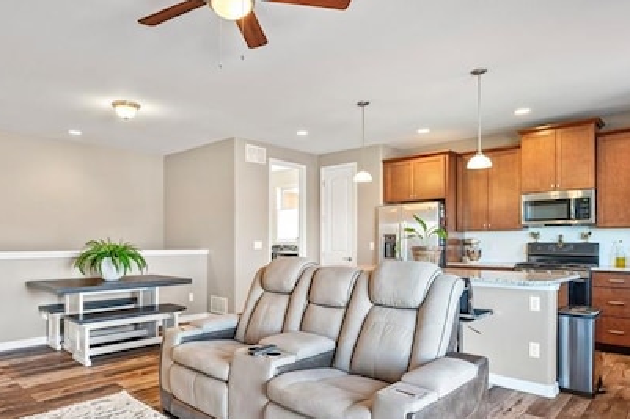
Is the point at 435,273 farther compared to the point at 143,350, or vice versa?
the point at 143,350

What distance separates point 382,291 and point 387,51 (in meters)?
1.88

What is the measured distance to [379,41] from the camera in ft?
10.6

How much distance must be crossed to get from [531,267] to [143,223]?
5602mm

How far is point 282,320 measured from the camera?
9.48ft

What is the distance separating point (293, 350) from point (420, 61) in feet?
8.33

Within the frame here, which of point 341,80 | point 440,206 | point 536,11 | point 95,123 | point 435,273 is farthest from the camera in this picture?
point 440,206

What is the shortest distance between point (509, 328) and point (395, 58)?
7.87ft

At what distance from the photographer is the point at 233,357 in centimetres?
240

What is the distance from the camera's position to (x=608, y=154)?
5.11m

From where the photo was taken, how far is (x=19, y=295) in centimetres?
446

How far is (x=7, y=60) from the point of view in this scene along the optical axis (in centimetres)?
323

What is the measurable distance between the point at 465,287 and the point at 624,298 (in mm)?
3256

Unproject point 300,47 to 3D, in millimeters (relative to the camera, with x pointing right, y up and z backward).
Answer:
(-128, 1179, -3237)

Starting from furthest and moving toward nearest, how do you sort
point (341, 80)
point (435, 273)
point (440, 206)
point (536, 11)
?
point (440, 206)
point (341, 80)
point (536, 11)
point (435, 273)

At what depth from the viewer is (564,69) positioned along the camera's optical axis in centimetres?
390

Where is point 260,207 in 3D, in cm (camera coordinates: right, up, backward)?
(-84, 0, -618)

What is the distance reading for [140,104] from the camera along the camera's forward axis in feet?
14.5

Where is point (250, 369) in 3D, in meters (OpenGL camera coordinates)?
(-0.36, -0.88, -2.22)

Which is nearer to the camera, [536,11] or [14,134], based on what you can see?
[536,11]

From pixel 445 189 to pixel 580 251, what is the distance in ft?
5.65

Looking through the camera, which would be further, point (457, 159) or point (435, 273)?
point (457, 159)

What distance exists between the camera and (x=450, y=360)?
2067 millimetres
